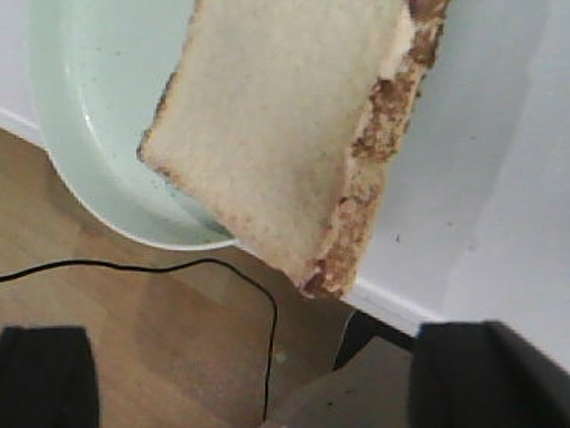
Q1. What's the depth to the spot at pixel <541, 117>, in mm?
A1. 223 mm.

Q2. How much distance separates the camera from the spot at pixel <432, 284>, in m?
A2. Close to 0.240 m.

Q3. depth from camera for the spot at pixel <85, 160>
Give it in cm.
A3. The depth is 31.4 cm.

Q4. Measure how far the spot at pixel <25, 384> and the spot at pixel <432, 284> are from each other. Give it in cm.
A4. I get 15.5 cm.

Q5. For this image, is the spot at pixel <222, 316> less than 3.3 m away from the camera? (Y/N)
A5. Y

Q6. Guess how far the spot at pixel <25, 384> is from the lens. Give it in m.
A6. It's about 0.110 m away.

